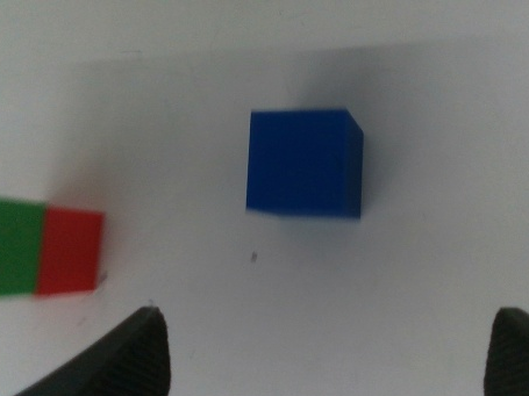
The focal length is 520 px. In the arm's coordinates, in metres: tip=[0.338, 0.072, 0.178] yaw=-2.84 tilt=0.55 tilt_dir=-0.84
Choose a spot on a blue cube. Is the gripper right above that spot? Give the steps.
Blue cube: at (305, 141)
Going straight down, the gripper lands at: (390, 316)
Gap right in the picture ≈ -0.033 m
Gap up in the picture ≈ 0.086 m
Picture right, in the arm's axes = (cos(yaw), sin(yaw)) = (cos(-2.84), sin(-2.84)) = (-0.955, -0.297)
Picture up, in the arm's axes = (-sin(yaw), cos(yaw)) = (0.297, -0.955)
Move = gap right × picture right + gap up × picture up = -0.033 × (-0.955, -0.297) + 0.086 × (0.297, -0.955) = (0.057, -0.072) m
Target = tip + move = (0.338, 0.072) + (0.057, -0.072) = (0.395, 0.000) m
Length of the move = √(0.057² + (-0.072)²) = 0.092 m
Lined up (within 0.02 m)? 0.092 ≥ 0.02, so no
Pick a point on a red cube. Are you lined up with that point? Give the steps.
Red cube: at (72, 227)
Going straight down, the gripper lands at: (390, 316)
Gap right in the picture ≈ -0.180 m
Gap up in the picture ≈ 0.052 m
Picture right, in the arm's axes = (cos(yaw), sin(yaw)) = (cos(-2.84), sin(-2.84)) = (-0.955, -0.297)
Picture up, in the arm's axes = (-sin(yaw), cos(yaw)) = (0.297, -0.955)
Move = gap right × picture right + gap up × picture up = -0.180 × (-0.955, -0.297) + 0.052 × (0.297, -0.955) = (0.187, 0.004) m
Target = tip + move = (0.338, 0.072) + (0.187, 0.004) = (0.525, 0.076) m
Length of the move = √(0.187² + 0.004²) = 0.187 m
Lined up (within 0.02 m)? 0.187 ≥ 0.02, so no
